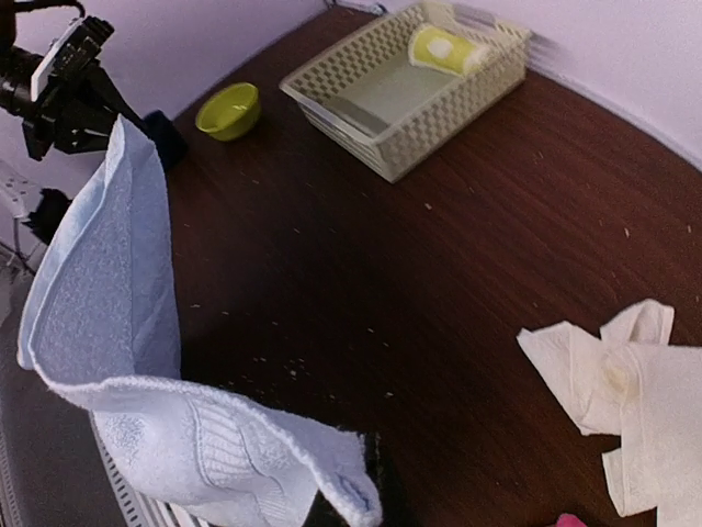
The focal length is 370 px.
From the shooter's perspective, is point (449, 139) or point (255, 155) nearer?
point (449, 139)

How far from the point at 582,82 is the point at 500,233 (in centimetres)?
29.9

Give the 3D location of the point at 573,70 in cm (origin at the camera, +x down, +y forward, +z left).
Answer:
(-27.8, 43.0, -31.6)

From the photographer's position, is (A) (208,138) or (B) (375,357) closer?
(B) (375,357)

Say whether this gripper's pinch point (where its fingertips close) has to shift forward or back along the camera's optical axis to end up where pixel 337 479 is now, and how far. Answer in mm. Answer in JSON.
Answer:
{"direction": "back", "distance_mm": 19}

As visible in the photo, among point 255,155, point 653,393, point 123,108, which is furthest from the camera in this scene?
point 255,155

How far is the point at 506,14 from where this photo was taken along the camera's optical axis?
1.476ft

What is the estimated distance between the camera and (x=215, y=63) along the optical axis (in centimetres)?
73.4

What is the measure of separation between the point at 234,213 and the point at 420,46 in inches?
14.41

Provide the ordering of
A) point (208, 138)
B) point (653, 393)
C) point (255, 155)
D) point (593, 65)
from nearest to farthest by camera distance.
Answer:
point (653, 393), point (593, 65), point (255, 155), point (208, 138)

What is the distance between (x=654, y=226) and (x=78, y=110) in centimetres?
56.9

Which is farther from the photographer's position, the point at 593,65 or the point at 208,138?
the point at 208,138

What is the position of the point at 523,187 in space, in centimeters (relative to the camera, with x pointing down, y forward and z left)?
(-8.2, 38.1, -18.6)

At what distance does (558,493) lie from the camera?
24.0 cm

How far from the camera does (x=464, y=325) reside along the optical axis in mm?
336

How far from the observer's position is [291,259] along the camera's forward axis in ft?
1.406

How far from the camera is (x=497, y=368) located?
1.011ft

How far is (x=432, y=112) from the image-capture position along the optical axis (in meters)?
0.382

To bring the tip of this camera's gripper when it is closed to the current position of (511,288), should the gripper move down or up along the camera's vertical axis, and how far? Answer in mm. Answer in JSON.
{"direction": "up", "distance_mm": 29}

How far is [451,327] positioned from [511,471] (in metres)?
0.145

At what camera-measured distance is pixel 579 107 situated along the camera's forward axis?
409 millimetres

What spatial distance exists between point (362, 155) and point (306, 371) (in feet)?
0.840

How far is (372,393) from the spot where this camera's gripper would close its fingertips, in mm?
249

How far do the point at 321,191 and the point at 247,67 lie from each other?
444 mm

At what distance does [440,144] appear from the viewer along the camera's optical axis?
43.7 centimetres

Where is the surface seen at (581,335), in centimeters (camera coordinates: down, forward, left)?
(6.5, 28.2, -19.9)

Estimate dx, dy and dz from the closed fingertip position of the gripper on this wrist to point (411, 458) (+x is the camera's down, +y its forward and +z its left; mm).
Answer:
(119, 202, -47)
